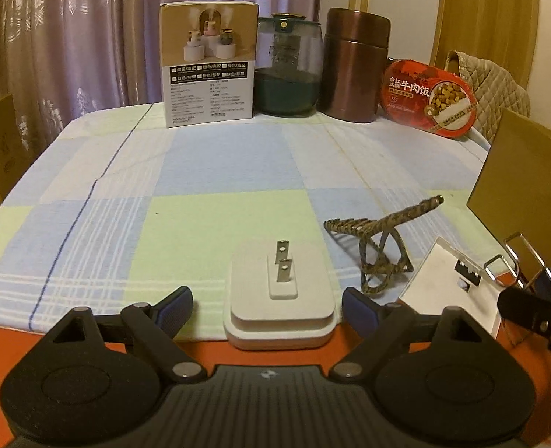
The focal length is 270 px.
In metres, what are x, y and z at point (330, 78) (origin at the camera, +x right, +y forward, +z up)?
(0.094, 0.411, 0.243)

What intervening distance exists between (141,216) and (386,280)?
20.3 cm

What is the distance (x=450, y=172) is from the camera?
339 mm

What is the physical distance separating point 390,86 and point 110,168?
0.480 meters

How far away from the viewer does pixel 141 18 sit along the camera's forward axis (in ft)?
2.748

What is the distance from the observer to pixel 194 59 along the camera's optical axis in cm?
31.1

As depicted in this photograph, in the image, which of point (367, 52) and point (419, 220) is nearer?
point (419, 220)

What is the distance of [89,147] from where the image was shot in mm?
313

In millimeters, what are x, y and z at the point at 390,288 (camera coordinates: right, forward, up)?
(83, 183, -46)

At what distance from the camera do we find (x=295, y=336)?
0.454 ft

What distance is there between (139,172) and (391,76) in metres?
0.456

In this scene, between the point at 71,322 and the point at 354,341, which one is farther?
the point at 354,341

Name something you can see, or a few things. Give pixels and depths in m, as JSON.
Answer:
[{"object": "product box", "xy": [209, 59], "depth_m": 0.319}, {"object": "flat white tray", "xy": [448, 284], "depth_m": 0.184}, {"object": "copper canister", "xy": [354, 65], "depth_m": 0.380}, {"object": "checked cloth", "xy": [201, 181], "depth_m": 0.265}, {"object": "red food tub", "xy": [429, 98], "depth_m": 0.425}, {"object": "white plug adapter", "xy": [280, 306], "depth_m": 0.138}]

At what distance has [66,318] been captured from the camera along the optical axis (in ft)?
0.235

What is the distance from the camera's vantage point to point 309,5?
96.9 cm

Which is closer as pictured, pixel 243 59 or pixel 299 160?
pixel 299 160

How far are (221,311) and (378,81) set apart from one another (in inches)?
17.39

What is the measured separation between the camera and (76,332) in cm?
7.2
